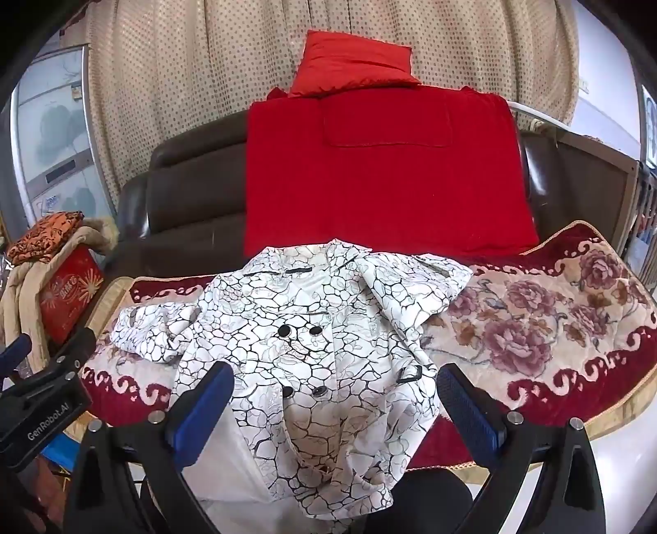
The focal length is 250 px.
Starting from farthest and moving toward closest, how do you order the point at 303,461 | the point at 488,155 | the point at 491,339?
1. the point at 488,155
2. the point at 491,339
3. the point at 303,461

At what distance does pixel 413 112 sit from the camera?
23.34 inches

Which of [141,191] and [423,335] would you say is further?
[141,191]

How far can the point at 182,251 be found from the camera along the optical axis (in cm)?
72.9

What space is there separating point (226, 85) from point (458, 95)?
0.87 meters

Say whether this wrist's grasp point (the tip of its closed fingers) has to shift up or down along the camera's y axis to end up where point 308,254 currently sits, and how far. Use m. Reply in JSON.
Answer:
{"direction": "up", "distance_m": 0.105}

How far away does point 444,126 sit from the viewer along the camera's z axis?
58.8 cm

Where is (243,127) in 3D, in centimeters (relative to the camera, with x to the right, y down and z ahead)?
(-29.4, -52.7, 69.9)

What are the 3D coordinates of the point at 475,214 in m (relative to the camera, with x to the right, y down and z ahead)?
(0.414, -0.201, 0.620)

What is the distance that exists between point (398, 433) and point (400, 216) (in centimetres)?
54.3

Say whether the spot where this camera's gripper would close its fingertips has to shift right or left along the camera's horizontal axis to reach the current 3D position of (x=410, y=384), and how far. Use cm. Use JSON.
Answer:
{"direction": "right", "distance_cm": 8.5}

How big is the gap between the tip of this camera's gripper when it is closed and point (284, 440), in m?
0.18

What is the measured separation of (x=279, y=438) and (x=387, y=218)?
57.7cm

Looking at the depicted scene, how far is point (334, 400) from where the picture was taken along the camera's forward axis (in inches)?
12.32

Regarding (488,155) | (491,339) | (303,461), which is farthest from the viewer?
(488,155)

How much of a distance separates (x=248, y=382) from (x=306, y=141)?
63.8 centimetres

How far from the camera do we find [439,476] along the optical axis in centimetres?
24.3

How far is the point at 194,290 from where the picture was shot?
60.9cm

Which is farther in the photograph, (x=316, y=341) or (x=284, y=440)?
(x=316, y=341)

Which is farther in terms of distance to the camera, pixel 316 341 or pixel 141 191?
pixel 141 191

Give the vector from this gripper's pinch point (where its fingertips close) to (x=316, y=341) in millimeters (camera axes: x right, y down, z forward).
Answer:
(-24, 57, 283)

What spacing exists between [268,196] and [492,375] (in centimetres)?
68.1

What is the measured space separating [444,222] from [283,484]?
2.244 feet

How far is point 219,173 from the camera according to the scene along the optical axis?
0.71 meters

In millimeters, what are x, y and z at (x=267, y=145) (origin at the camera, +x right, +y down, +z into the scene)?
(-186, -413, 656)

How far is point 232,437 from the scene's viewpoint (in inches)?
10.56

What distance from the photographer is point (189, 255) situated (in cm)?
72.8
